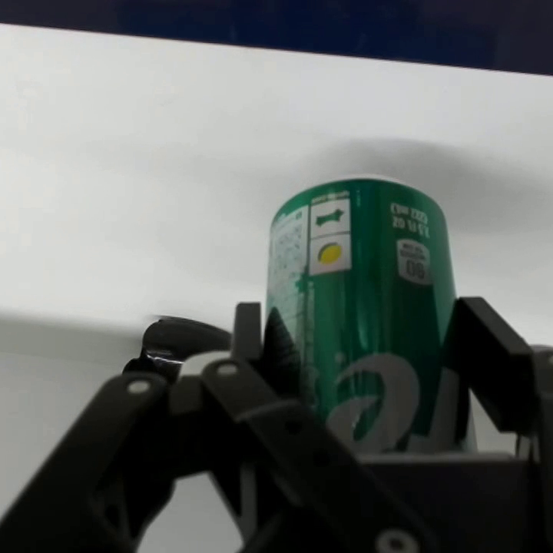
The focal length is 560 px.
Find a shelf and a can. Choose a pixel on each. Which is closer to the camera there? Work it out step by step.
Shelf: pixel (107, 191), depth ~ 25.5 cm
Can: pixel (363, 307), depth ~ 14.2 cm
Compare the depths: 14.2 < 25.5
Closer: can
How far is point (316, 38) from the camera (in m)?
0.18
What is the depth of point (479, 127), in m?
0.20
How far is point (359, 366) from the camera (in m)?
0.14
